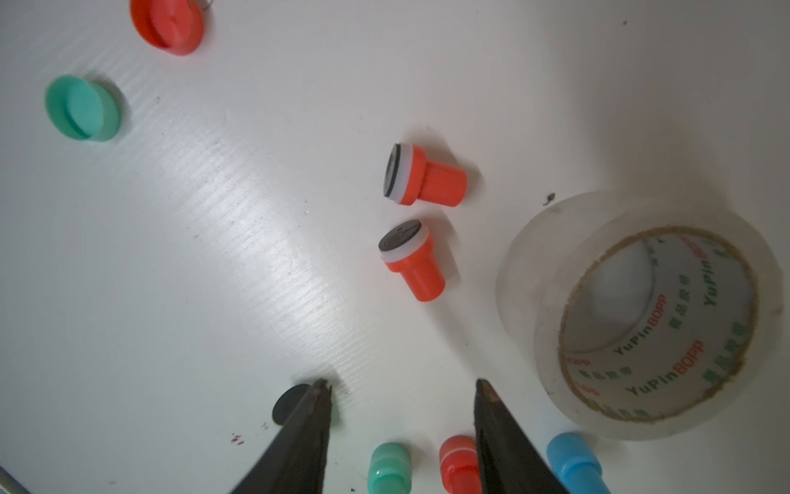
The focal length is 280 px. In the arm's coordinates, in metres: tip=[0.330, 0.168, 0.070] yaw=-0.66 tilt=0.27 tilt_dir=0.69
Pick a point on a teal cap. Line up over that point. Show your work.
Teal cap: at (388, 474)
Where the gripper would land: (396, 316)
Error right in the image ≈ -0.005 m
Error up in the image ≈ -0.085 m
Image right, in the arm's axes = (cos(yaw), sin(yaw)) = (cos(-0.66), sin(-0.66)) = (0.790, -0.613)
Image up, in the arm's axes = (-sin(yaw), cos(yaw)) = (0.613, 0.790)
Move = error right × image right + error up × image up = -0.005 × (0.790, -0.613) + (-0.085) × (0.613, 0.790) = (-0.056, -0.064) m
Goal = tip + move = (0.330, 0.168) + (-0.056, -0.064) = (0.274, 0.104) m
Length of the move = √((-0.056)² + (-0.064)²) = 0.085 m
Lined up already (within 0.02 m)? 0.085 ≥ 0.02, so no
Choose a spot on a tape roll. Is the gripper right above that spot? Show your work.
Tape roll: at (640, 297)
Where the gripper would land: (396, 316)
Error right in the image ≈ 0.139 m
Error up in the image ≈ 0.010 m
Image right, in the arm's axes = (cos(yaw), sin(yaw)) = (cos(-0.66), sin(-0.66)) = (0.790, -0.613)
Image up, in the arm's axes = (-sin(yaw), cos(yaw)) = (0.613, 0.790)
Move = error right × image right + error up × image up = 0.139 × (0.790, -0.613) + 0.010 × (0.613, 0.790) = (0.116, -0.077) m
Goal = tip + move = (0.330, 0.168) + (0.116, -0.077) = (0.446, 0.091) m
Length of the move = √(0.116² + (-0.077)²) = 0.139 m
Lined up (within 0.02 m)? 0.139 ≥ 0.02, so no
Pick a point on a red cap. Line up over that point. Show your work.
Red cap: at (168, 21)
Where the gripper would land: (396, 316)
Error right in the image ≈ -0.101 m
Error up in the image ≈ 0.132 m
Image right, in the arm's axes = (cos(yaw), sin(yaw)) = (cos(-0.66), sin(-0.66)) = (0.790, -0.613)
Image up, in the arm's axes = (-sin(yaw), cos(yaw)) = (0.613, 0.790)
Move = error right × image right + error up × image up = -0.101 × (0.790, -0.613) + 0.132 × (0.613, 0.790) = (0.001, 0.166) m
Goal = tip + move = (0.330, 0.168) + (0.001, 0.166) = (0.331, 0.334) m
Length of the move = √(0.001² + 0.166²) = 0.166 m
Lined up already (within 0.02 m)? 0.166 ≥ 0.02, so no
